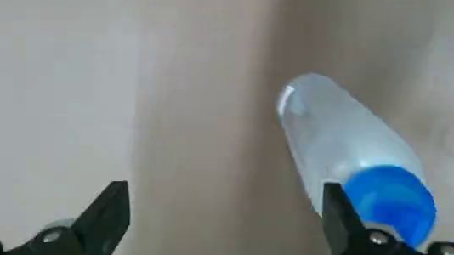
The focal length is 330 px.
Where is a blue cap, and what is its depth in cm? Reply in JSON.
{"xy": [386, 195], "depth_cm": 19.5}
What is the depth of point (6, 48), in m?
0.420
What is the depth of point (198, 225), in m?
0.490
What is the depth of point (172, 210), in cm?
48.2
